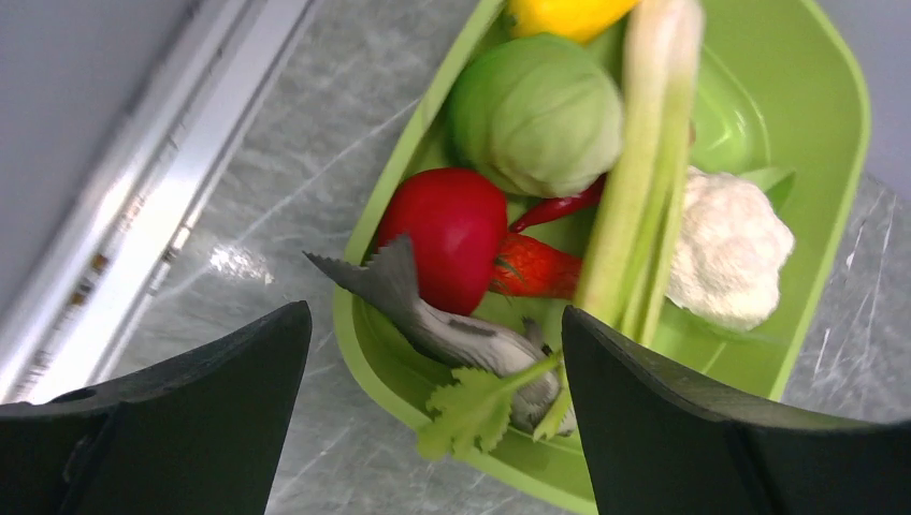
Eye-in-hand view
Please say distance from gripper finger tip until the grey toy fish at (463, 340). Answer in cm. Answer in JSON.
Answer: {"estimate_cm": 6.9}
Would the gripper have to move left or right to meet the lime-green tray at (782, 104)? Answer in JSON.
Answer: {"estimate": "right"}
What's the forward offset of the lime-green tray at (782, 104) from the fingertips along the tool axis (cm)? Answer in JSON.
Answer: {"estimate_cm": 23.8}
